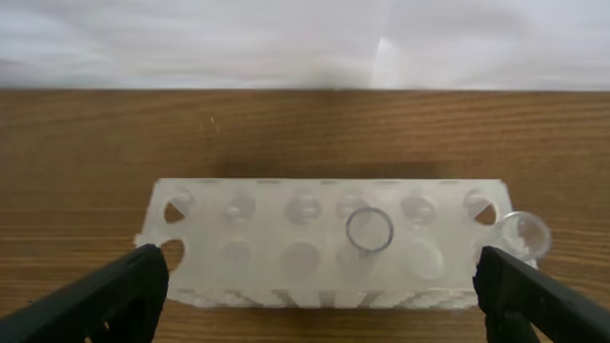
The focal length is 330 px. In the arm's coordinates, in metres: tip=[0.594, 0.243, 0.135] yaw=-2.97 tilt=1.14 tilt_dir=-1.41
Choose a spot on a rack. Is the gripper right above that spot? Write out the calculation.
Rack: at (263, 254)
Where the gripper would land: (327, 295)
Error right in the image ≈ -0.031 m
Error up in the image ≈ 0.016 m
Image right, in the arm's axes = (cos(yaw), sin(yaw)) = (cos(-2.97), sin(-2.97)) = (-0.985, -0.171)
Image up, in the arm's axes = (-sin(yaw), cos(yaw)) = (0.171, -0.985)
Move = error right × image right + error up × image up = -0.031 × (-0.985, -0.171) + 0.016 × (0.171, -0.985) = (0.033, -0.010) m
New position = tip + move = (0.594, 0.243) + (0.033, -0.010) = (0.627, 0.233) m
Length of the move = √(0.033² + (-0.010)²) = 0.034 m
Lined up (within 0.02 m)? 0.034 ≥ 0.02, so no
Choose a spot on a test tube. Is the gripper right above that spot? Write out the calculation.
Test tube: at (369, 230)
Where the gripper would land: (327, 295)
Error right in the image ≈ 0.019 m
Error up in the image ≈ 0.029 m
Image right, in the arm's axes = (cos(yaw), sin(yaw)) = (cos(-2.97), sin(-2.97)) = (-0.985, -0.171)
Image up, in the arm's axes = (-sin(yaw), cos(yaw)) = (0.171, -0.985)
Move = error right × image right + error up × image up = 0.019 × (-0.985, -0.171) + 0.029 × (0.171, -0.985) = (-0.014, -0.032) m
New position = tip + move = (0.594, 0.243) + (-0.014, -0.032) = (0.580, 0.211) m
Length of the move = √((-0.014)² + (-0.032)²) = 0.035 m
Lined up (within 0.02 m)? 0.035 ≥ 0.02, so no
